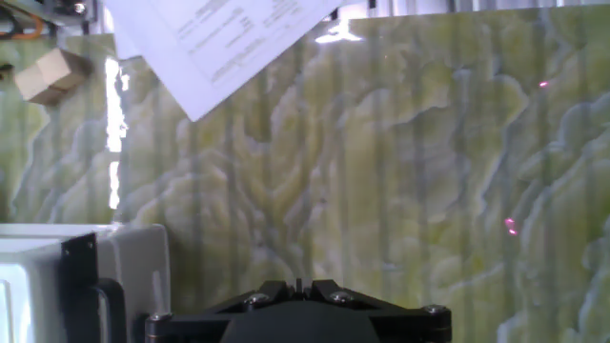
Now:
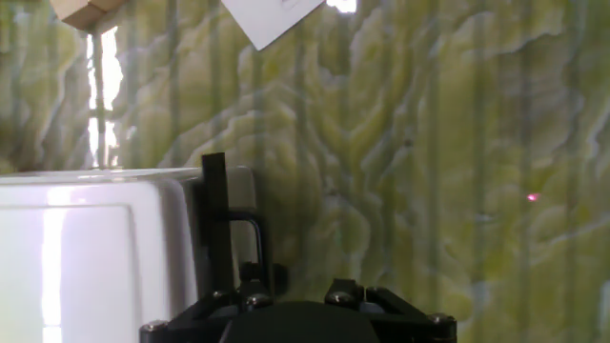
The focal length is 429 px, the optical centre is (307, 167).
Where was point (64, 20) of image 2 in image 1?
[30, 100]
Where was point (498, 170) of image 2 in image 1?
[399, 223]
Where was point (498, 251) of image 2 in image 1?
[401, 295]
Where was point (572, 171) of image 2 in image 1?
[463, 224]
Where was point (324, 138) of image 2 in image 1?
[251, 197]
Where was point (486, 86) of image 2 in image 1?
[387, 151]
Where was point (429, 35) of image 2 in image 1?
[337, 108]
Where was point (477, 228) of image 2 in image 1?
[383, 274]
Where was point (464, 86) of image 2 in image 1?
[368, 151]
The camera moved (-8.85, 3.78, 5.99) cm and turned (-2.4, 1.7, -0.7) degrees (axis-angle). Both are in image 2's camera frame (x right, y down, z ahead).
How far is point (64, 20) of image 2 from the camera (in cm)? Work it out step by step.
In image 1: (30, 100)
Lens distortion: small
Corrected for the turn = (30, 100) rotated by (2.4, -1.7, 0.7) degrees = (10, 76)
Disparity in y = 76 − 20 = 56 px
Pixels from centre = 76 − 167 = -91 px
Depth = (focal length × move down − pixels from centre × move ahead) / disparity = (429 × 3.78 − (-91) × 5.99) / 56 = (1621.62 − (-545.09)) / 56 = 2166.71 / 56 = 38.7 cm
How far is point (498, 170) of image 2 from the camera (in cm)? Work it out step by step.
In image 1: (399, 223)
Lens distortion: small
Corrected for the turn = (399, 223) rotated by (2.4, -1.7, 0.7) degrees = (385, 206)
Disparity in x = 385 − 498 = -113 px
Pixels from centre = 385 − 307 = 78 px
Depth = (focal length × move right − pixels from centre × move ahead) / disparity = (429 × (-8.85) − 78 × 5.99) / (-113) = (-3796.65 − 467.22) / (-113) = -4263.87 / (-113) = 37.7 cm
